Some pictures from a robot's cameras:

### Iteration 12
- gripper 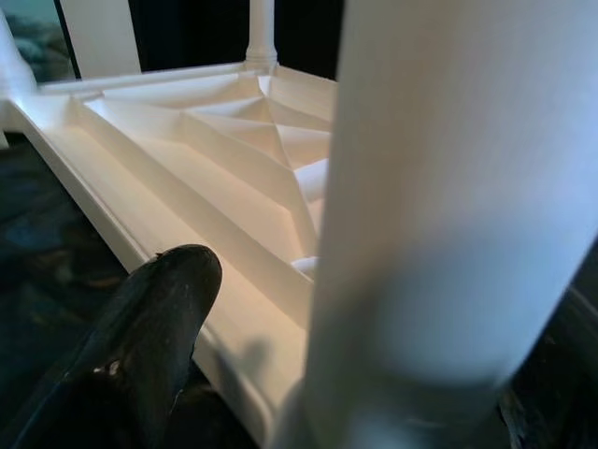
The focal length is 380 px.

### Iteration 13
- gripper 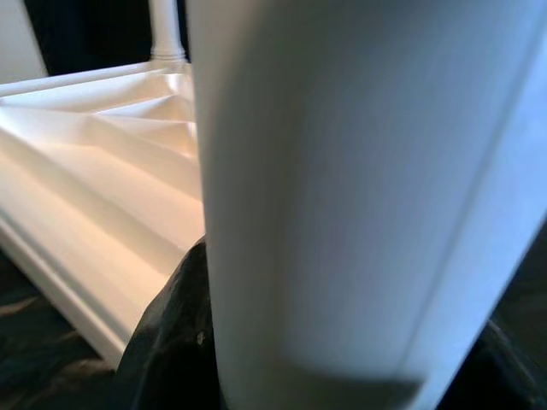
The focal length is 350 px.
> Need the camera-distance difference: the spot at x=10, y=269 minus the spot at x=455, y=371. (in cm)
13.1 cm
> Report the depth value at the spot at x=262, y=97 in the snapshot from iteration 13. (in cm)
4.5 cm
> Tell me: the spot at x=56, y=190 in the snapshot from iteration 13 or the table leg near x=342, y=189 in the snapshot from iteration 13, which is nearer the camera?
The table leg near x=342, y=189 in the snapshot from iteration 13

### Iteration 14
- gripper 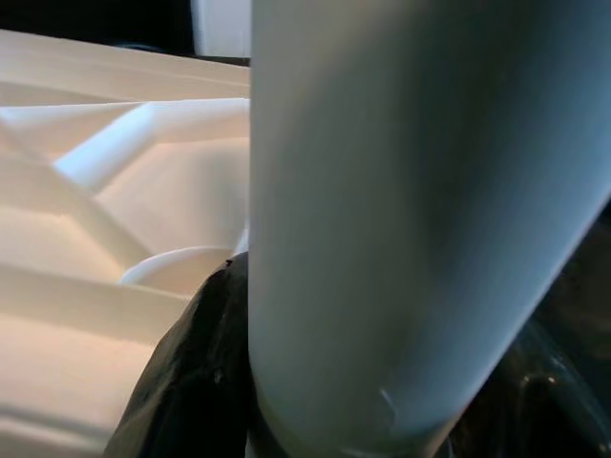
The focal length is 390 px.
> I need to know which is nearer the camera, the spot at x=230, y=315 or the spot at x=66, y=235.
The spot at x=230, y=315
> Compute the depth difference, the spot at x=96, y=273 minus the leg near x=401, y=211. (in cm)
8.6 cm
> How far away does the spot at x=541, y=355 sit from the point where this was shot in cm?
6.0 cm
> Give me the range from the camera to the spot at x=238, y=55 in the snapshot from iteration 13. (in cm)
4.5 cm

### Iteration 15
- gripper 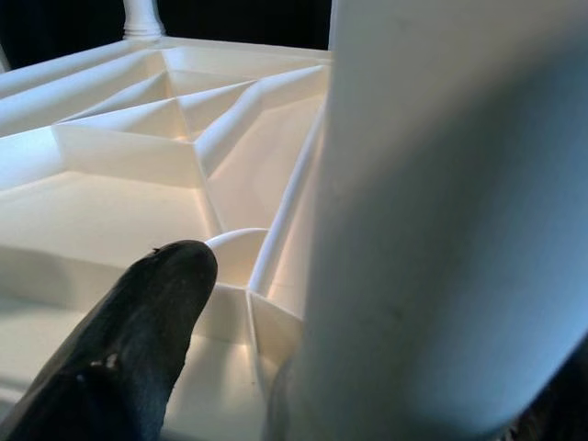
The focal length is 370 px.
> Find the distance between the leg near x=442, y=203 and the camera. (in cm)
6.3 cm
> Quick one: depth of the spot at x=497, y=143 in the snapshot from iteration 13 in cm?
4.6 cm
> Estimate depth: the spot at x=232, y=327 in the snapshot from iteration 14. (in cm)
6.2 cm
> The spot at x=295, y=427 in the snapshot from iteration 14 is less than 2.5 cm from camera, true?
No
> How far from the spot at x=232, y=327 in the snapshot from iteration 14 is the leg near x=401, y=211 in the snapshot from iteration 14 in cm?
3.3 cm
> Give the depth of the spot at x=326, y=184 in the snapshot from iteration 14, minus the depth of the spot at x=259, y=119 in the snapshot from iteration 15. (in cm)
-22.0 cm
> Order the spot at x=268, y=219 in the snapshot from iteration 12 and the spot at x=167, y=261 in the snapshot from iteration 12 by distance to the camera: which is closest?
The spot at x=167, y=261 in the snapshot from iteration 12
